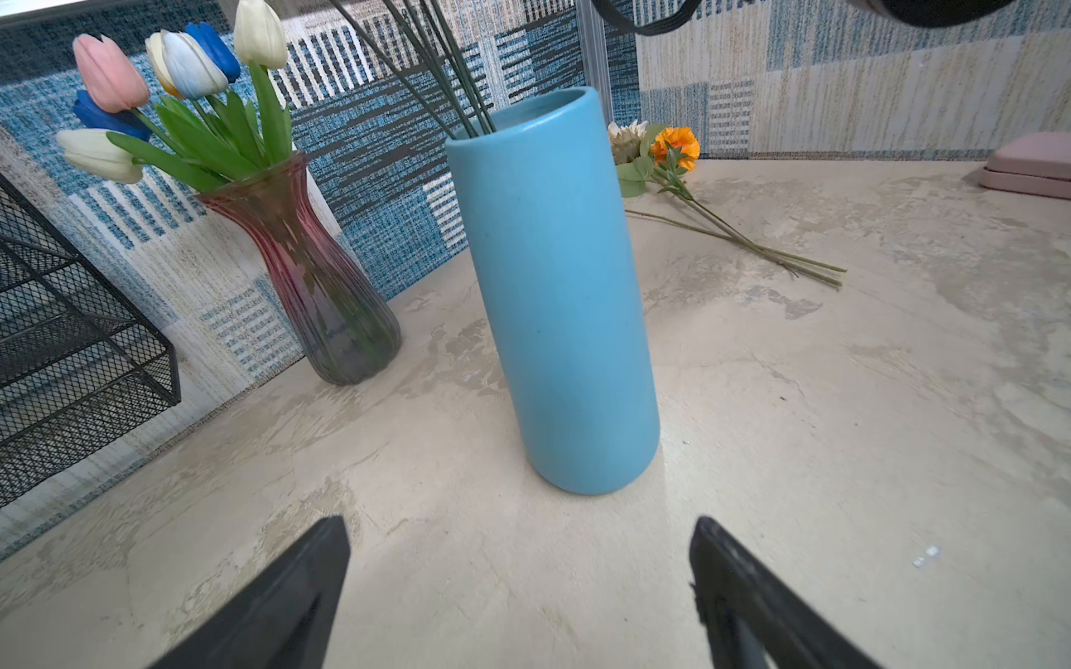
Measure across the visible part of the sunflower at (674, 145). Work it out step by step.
Actual size: about 7.3 cm
Edge pixels: (655, 141), (698, 151)
Apparent size = sqrt((698 - 655)^2 + (151 - 141)^2) = 44 px
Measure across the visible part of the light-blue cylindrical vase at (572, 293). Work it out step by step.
Actual size: about 7.8 cm
Edge pixels: (487, 314), (636, 278)
Apparent size = sqrt((636 - 487)^2 + (314 - 278)^2) = 153 px
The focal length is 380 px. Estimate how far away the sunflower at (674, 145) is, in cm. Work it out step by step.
Distance = focal length * actual size / apparent size = 380 * 7.3 / 44 = 63.0 cm
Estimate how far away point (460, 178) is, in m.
0.162
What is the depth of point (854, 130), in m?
0.521
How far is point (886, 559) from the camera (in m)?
0.187
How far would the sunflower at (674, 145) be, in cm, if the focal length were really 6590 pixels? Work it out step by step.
Distance = focal length * actual size / apparent size = 6590 * 7.3 / 44 = 1093.3 cm
